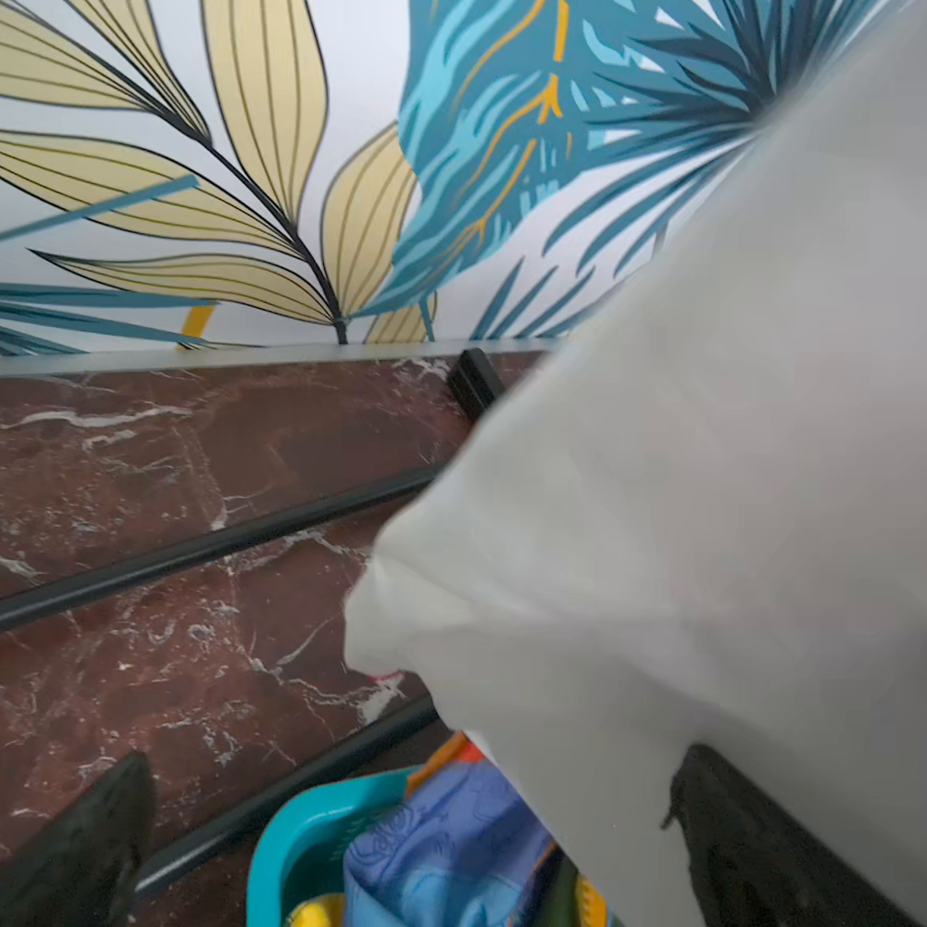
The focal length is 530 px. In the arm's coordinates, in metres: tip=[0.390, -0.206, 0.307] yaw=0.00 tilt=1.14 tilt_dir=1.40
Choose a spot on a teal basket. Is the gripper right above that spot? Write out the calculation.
Teal basket: at (315, 827)
Spot straight below the gripper: (271, 841)
Error right in the image ≈ 0.020 m
Error up in the image ≈ 0.005 m
Image right, in the arm's axes = (cos(yaw), sin(yaw)) = (cos(0.00), sin(0.00)) = (1.000, 0.000)
Image up, in the arm's axes = (-sin(yaw), cos(yaw)) = (0.000, 1.000)
Move = error right × image right + error up × image up = 0.020 × (1.000, 0.000) + 0.005 × (0.000, 1.000) = (0.020, 0.005) m
New position = tip + move = (0.390, -0.206) + (0.020, 0.005) = (0.410, -0.201) m
Length of the move = √(0.020² + 0.005²) = 0.021 m
Lined up (within 0.02 m)? 0.021 ≥ 0.02, so no
